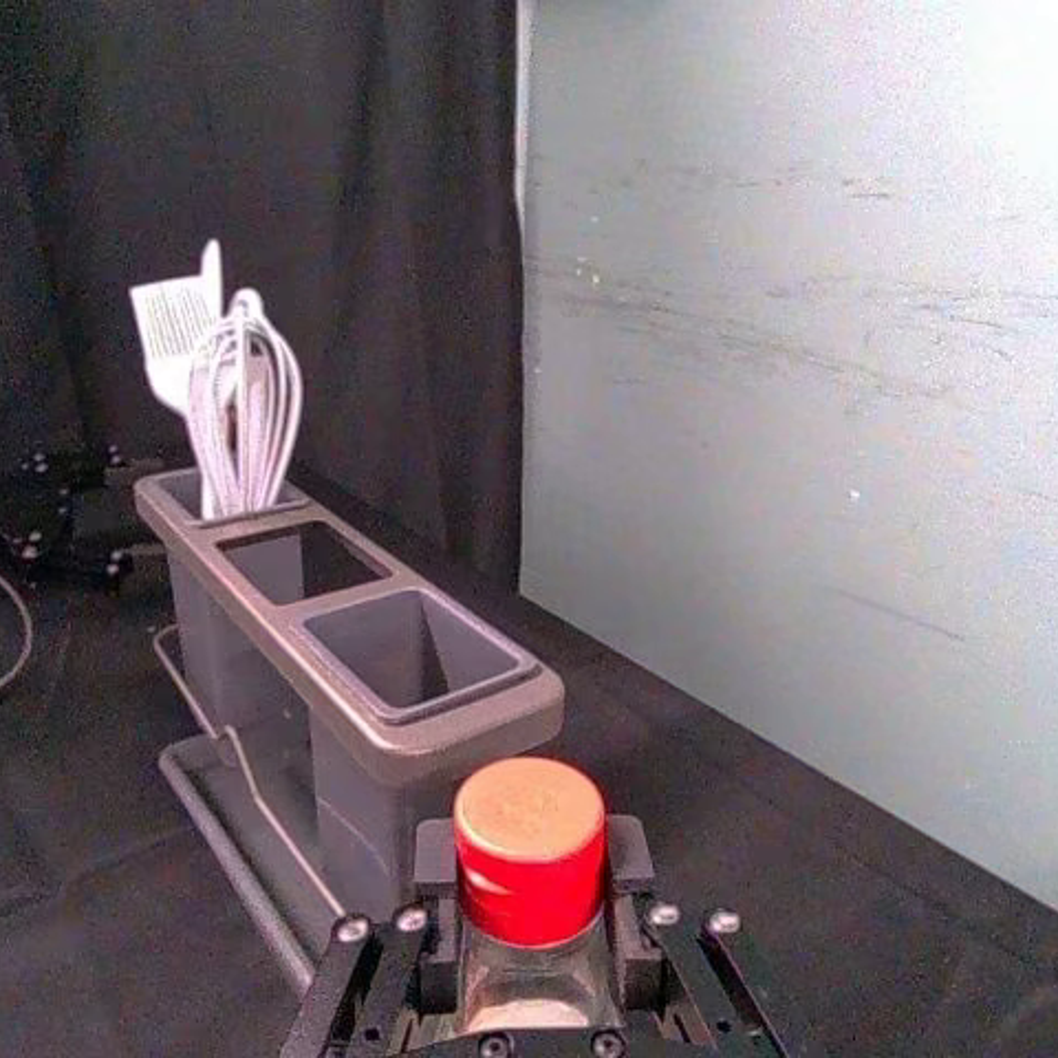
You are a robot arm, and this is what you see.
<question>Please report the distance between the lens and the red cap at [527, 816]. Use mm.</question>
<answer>144</answer>
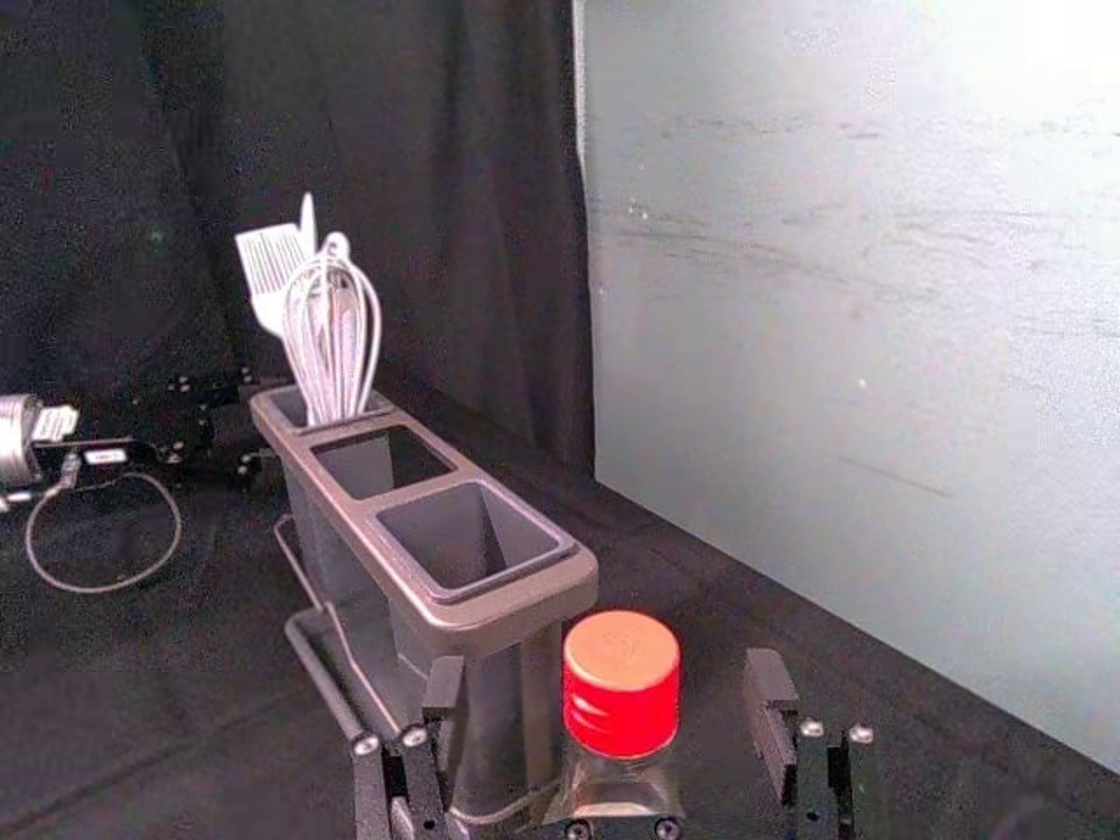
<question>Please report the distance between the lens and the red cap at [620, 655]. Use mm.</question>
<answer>170</answer>
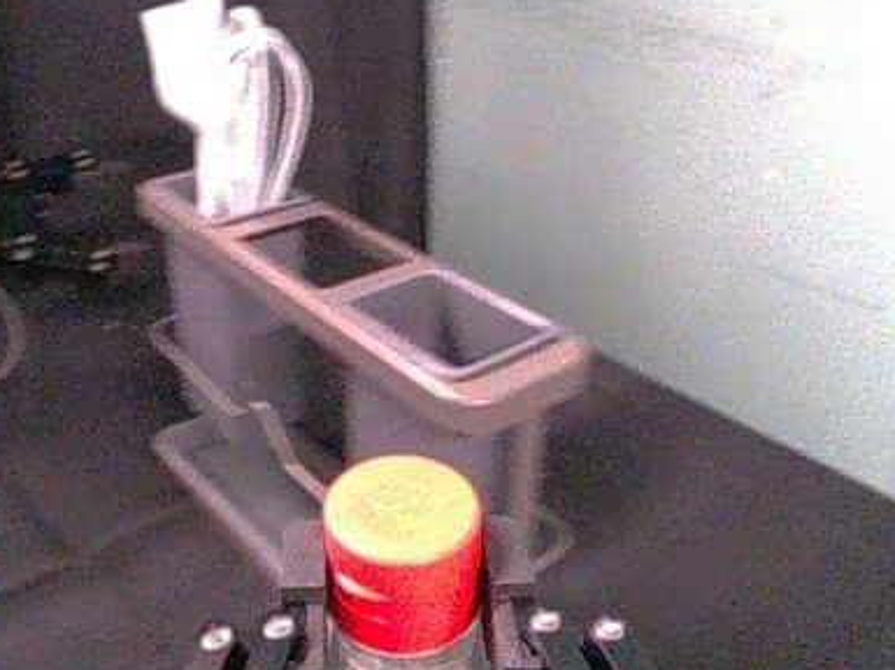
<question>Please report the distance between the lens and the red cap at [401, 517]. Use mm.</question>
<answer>143</answer>
